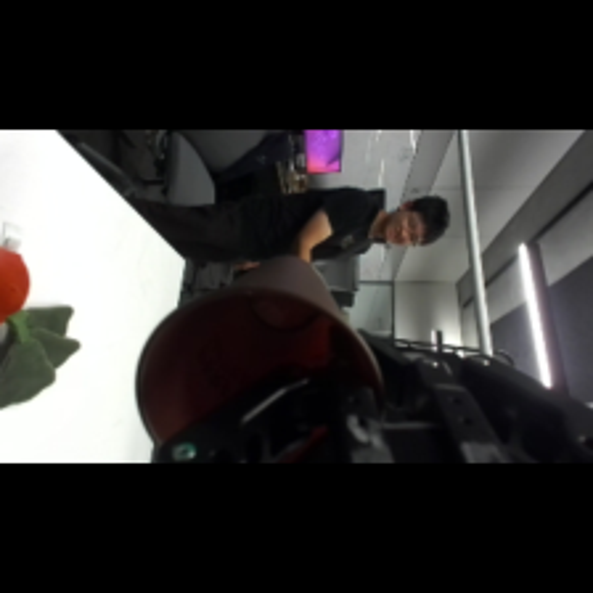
Q: I need to know: is the green leaf at pixel x=33, y=353 over 20 centimeters from the camera? Yes or no?
A: Yes
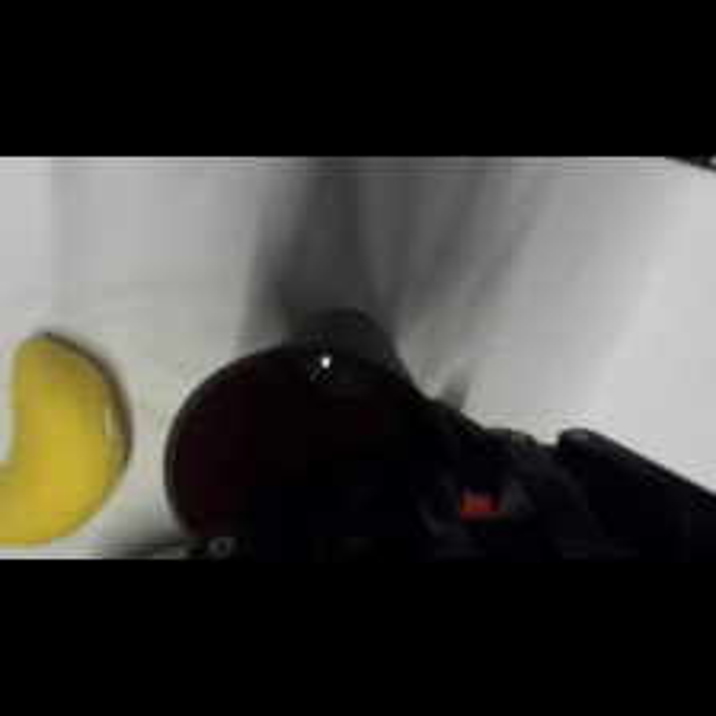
Q: I need to know: is point x=628, y=423 over 20 centimeters from the camera? Yes or no?
A: Yes
